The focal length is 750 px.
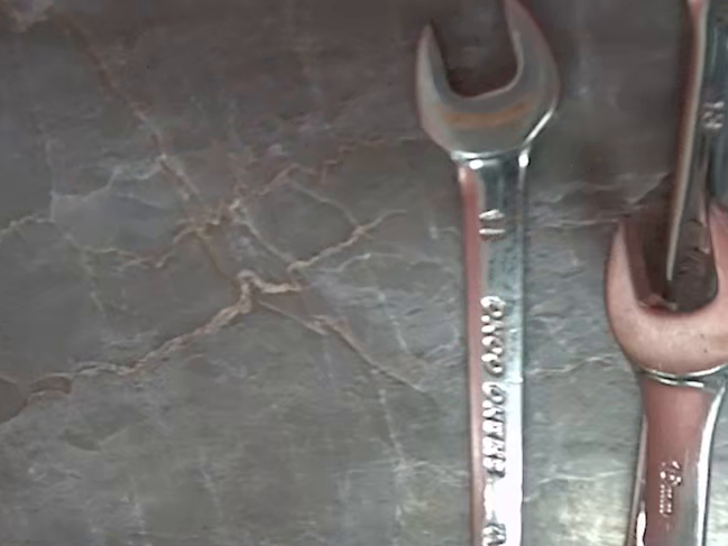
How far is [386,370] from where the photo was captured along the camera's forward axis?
7.18 inches

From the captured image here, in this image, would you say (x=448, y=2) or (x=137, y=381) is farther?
(x=137, y=381)

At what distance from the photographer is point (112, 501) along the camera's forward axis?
21.7cm

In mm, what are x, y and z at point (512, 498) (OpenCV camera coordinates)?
(35, 51, 176)

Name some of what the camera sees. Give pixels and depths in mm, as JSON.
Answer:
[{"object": "thin wrench", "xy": [717, 55], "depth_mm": 142}, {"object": "small wrench", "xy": [492, 358], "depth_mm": 170}]

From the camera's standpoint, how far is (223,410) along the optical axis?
20.0cm

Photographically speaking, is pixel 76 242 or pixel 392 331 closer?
pixel 392 331

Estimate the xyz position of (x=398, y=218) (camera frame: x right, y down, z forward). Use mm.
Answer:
(9, -11, 174)

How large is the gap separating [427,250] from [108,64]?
3.00 inches

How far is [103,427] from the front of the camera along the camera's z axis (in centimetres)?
21.3

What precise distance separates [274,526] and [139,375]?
4.7 centimetres

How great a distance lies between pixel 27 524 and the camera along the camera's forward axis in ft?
0.747

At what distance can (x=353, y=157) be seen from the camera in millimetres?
175

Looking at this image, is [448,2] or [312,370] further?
[312,370]

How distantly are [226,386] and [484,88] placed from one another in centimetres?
9.1

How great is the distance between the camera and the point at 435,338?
0.176 m

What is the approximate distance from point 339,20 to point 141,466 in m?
0.114

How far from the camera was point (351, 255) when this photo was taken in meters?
0.179
